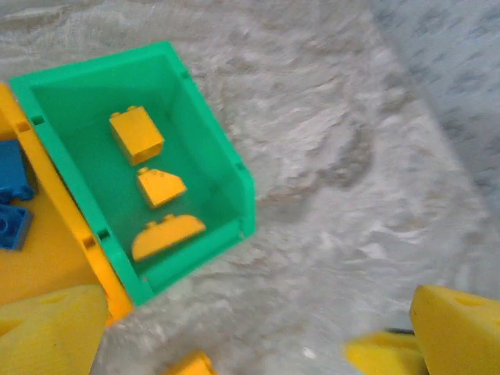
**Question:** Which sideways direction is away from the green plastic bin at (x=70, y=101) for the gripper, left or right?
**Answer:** right

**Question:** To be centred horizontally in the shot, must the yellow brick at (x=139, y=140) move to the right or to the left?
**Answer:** right

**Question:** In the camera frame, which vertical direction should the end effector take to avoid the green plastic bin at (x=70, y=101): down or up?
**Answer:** down

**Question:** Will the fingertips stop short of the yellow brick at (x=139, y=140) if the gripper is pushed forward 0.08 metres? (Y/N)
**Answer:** Y

